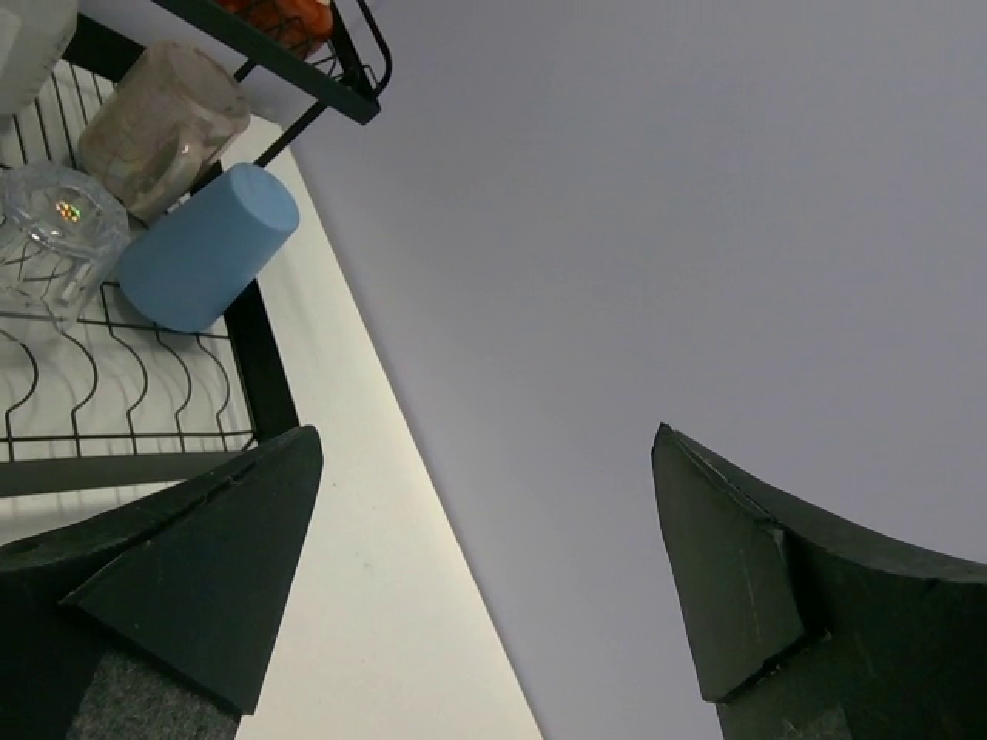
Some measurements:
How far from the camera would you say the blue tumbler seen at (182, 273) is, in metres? 0.448
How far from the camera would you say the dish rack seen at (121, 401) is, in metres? 0.428
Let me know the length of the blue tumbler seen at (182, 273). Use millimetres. 146
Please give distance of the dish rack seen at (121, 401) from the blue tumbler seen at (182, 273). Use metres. 0.102
